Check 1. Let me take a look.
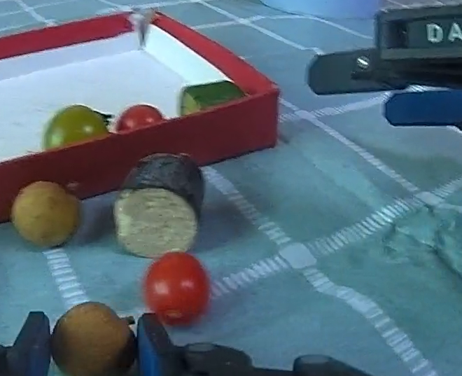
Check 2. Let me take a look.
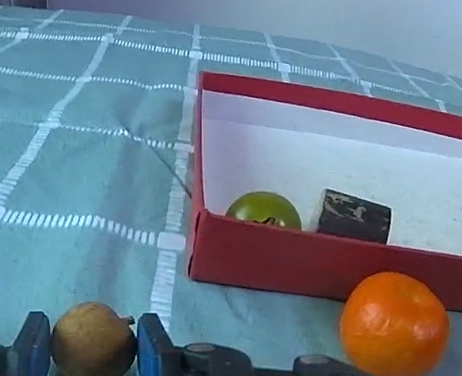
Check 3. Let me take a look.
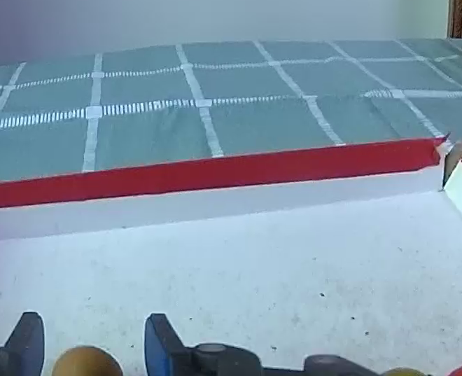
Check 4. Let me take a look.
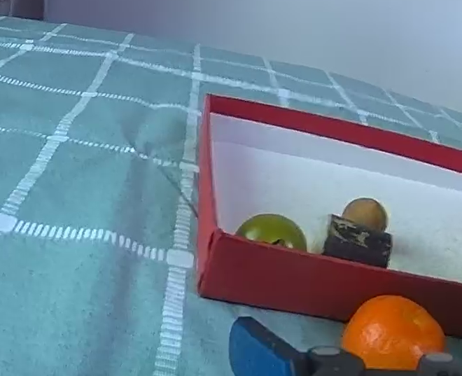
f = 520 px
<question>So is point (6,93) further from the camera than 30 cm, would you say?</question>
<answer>Yes</answer>
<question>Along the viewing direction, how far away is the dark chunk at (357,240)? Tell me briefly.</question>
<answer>Somewhere near 23.5 cm.</answer>
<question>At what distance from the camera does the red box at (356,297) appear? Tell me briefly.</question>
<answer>Estimated at 22.2 cm.</answer>
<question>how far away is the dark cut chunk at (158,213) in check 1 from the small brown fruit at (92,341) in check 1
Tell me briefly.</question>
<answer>Close to 7.7 cm.</answer>
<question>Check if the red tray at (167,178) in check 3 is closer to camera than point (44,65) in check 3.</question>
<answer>Yes</answer>
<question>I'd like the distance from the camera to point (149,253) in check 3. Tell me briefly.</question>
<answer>Approximately 25.8 cm.</answer>
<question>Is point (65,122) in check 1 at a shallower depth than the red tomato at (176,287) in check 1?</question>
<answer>No</answer>
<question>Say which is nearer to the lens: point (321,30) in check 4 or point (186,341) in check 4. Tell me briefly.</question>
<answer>point (186,341) in check 4</answer>
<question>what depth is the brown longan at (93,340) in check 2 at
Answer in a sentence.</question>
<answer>Its depth is about 13.6 cm.</answer>
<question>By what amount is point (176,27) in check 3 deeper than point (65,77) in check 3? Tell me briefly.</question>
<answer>55.6 cm.</answer>
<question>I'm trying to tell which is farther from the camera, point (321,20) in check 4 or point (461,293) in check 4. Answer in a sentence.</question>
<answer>That's point (321,20) in check 4.</answer>
